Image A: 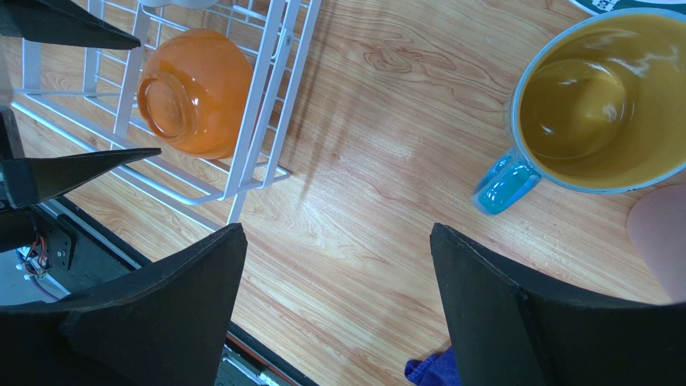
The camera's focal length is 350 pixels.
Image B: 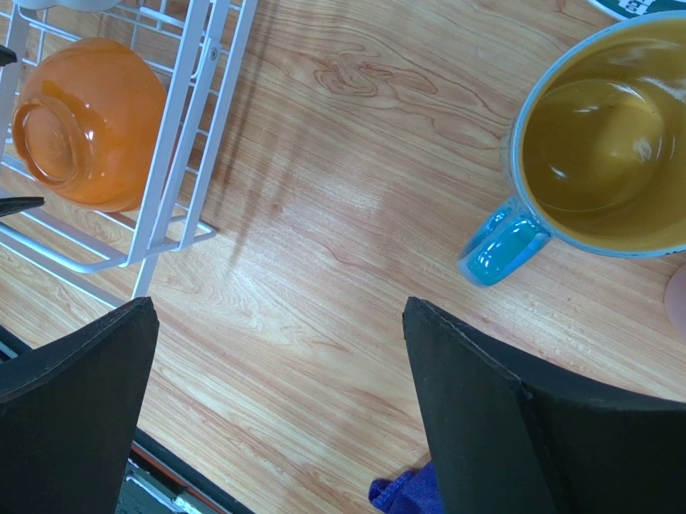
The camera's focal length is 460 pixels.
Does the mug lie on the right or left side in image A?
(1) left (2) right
2

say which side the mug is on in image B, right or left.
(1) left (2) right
2

